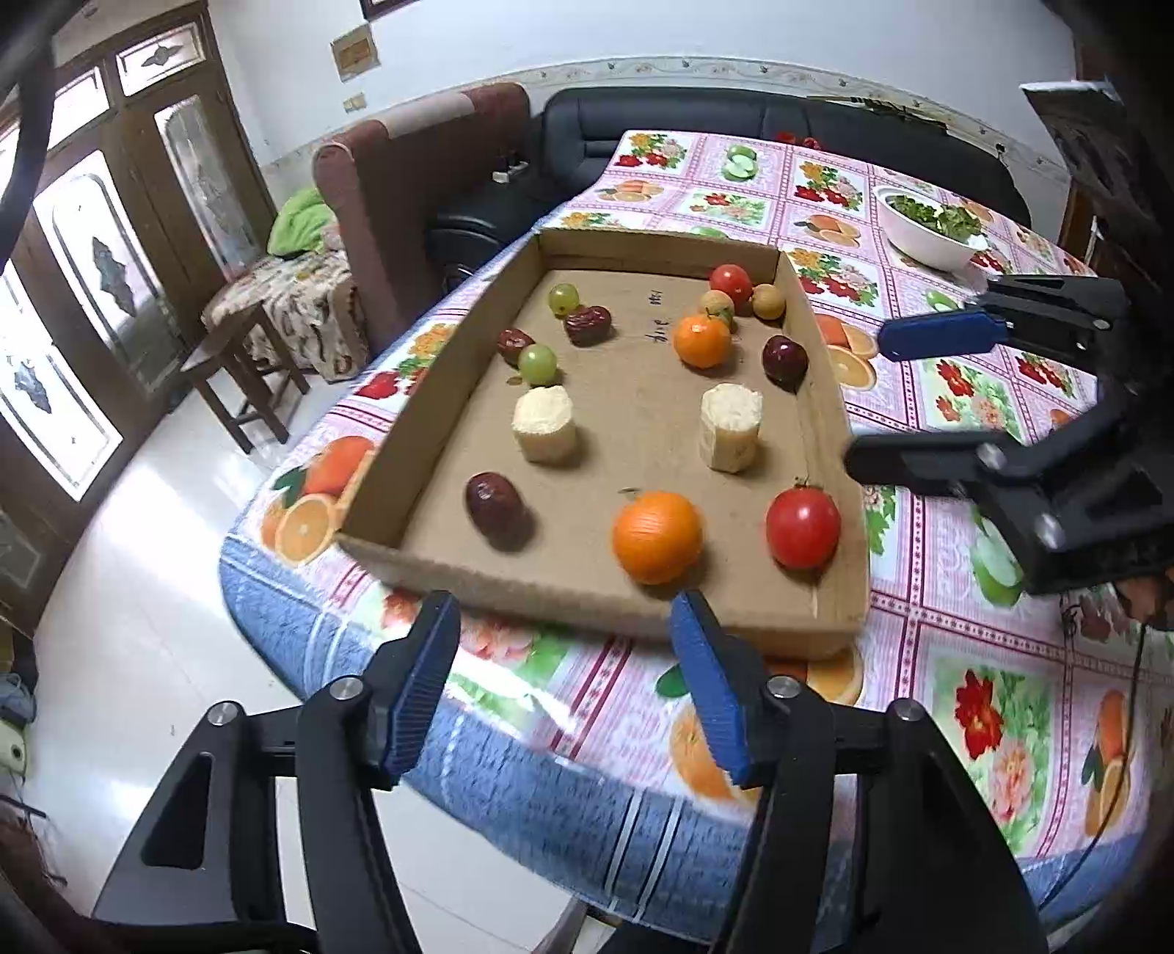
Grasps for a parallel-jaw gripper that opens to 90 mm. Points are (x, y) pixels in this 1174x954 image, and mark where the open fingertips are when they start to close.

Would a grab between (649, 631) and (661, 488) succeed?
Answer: No

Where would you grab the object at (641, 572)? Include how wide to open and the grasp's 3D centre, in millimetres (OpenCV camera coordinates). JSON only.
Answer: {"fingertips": [[591, 548], [722, 558]], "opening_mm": 54, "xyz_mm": [37, 29, 178]}

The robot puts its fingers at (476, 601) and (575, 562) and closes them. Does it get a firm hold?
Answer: No

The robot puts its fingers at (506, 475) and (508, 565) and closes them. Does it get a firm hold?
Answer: Yes

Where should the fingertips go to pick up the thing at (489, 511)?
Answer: [[453, 539], [547, 498]]

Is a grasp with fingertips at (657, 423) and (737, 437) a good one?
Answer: No

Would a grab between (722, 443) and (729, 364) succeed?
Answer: No

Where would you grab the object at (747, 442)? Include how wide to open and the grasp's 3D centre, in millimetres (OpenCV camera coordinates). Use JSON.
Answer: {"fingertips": [[677, 429], [776, 452]], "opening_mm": 51, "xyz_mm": [79, -19, 209]}

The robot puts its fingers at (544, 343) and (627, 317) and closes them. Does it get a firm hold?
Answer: Yes

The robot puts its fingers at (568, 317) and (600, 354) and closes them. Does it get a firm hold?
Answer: Yes

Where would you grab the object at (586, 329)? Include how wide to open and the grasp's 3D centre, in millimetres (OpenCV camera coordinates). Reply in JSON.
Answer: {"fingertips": [[548, 346], [630, 324]], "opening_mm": 57, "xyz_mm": [17, -94, 281]}

